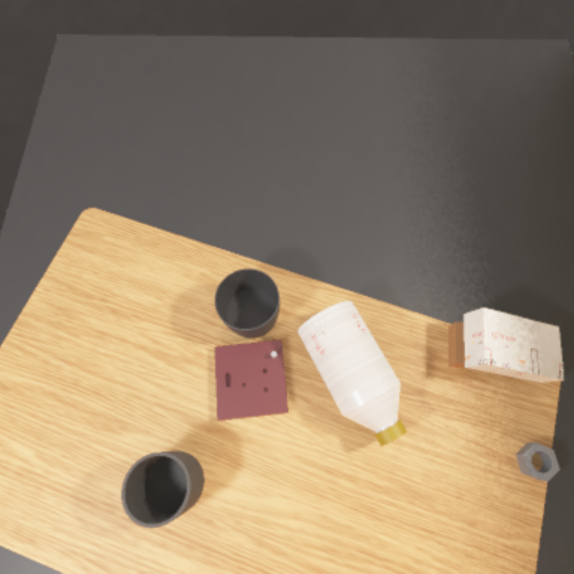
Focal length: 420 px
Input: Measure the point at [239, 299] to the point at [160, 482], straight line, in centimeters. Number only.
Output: 21
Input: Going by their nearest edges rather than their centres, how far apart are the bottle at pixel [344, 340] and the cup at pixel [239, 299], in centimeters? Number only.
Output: 3
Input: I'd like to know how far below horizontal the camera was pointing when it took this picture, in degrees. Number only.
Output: 70
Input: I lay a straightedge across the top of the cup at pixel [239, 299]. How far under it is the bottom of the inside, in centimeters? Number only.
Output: 5
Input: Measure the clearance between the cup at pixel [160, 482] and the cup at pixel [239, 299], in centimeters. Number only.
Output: 13
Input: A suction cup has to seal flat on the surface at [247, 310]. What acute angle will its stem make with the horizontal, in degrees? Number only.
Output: 90
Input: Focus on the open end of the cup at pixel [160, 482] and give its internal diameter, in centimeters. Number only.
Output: 6
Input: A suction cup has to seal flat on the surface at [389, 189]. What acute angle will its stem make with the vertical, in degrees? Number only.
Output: 0
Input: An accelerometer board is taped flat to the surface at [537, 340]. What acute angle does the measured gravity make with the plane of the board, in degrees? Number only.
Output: 70
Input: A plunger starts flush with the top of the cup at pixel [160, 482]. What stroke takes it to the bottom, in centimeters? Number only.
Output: 5
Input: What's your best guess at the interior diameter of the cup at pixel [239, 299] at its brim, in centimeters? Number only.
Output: 7
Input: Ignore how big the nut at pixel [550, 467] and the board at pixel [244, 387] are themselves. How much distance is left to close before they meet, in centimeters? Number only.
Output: 24
